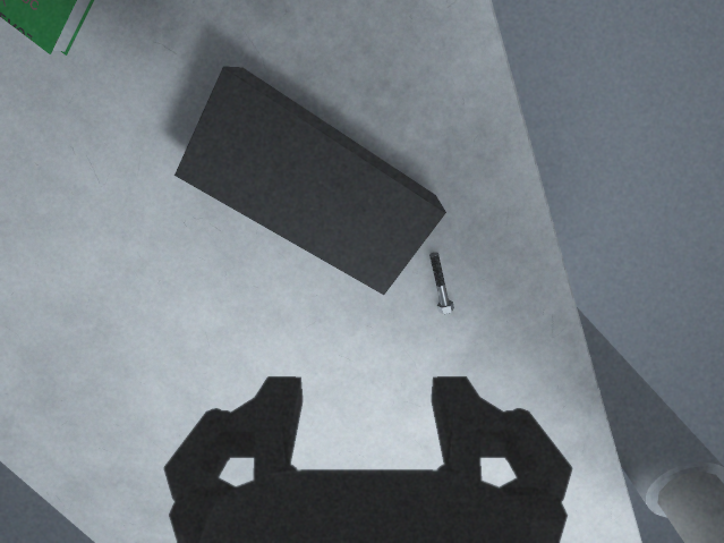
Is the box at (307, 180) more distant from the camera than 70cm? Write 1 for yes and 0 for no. 0
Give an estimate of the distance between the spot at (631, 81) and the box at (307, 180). 121.2cm
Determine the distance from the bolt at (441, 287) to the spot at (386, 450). 21.0cm
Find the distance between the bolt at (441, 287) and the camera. 36.0cm
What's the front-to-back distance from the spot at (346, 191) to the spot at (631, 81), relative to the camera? 83.1cm
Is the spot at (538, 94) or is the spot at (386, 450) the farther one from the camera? The spot at (538, 94)
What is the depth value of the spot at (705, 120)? 116.0cm
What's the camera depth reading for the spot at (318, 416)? 43.5cm
